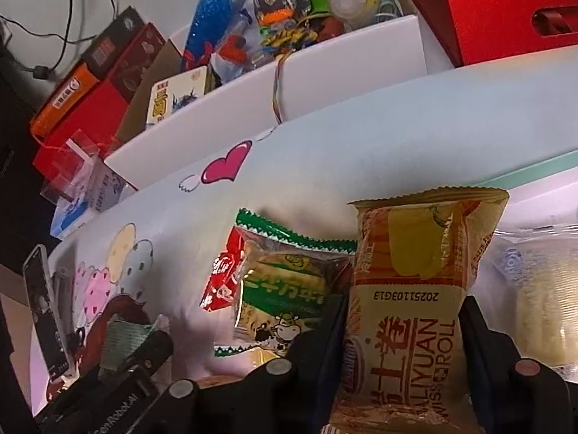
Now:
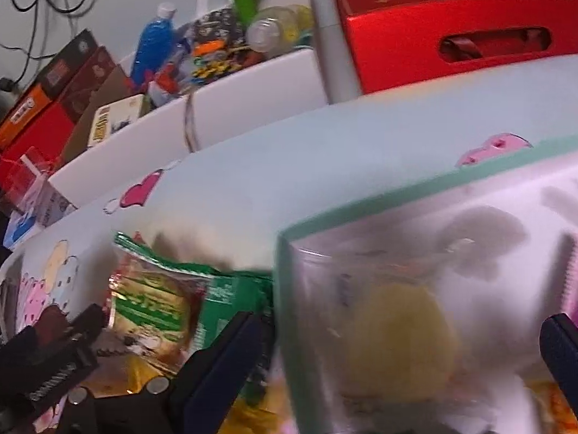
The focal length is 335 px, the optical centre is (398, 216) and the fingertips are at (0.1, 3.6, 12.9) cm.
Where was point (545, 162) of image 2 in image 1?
out of view
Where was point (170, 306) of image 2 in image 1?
[314, 290]
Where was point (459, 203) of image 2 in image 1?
out of view
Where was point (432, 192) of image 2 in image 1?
[575, 165]
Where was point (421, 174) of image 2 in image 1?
[552, 147]
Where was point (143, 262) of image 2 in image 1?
[274, 243]
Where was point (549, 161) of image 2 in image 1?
out of view
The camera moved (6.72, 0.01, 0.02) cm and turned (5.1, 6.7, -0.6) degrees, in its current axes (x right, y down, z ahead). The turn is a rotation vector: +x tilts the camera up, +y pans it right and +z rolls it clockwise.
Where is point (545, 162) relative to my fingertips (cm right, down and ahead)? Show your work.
Same point in image 1: out of view, so can't triangulate
Estimated depth ≈ 20.6 cm
Right of the camera ≈ 9.8 cm
Down from the camera ≈ -3.5 cm
Offset = (right, down, depth) − fingertips = (9.8, -3.5, 20.6) − (0.1, 3.6, 12.9) = (9.7, -7.1, 7.7) cm
Between the fingers? no
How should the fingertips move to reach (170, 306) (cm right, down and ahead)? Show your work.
Same point in image 1: (314, 290)
Lens distortion: too large to triangulate
Estimated depth ≈ 15.3 cm
Right of the camera ≈ -13.0 cm
Down from the camera ≈ 5.1 cm
Offset = (right, down, depth) − fingertips = (-13.0, 5.1, 15.3) − (0.1, 3.6, 12.9) = (-13.1, 1.5, 2.4) cm
Between the fingers? no
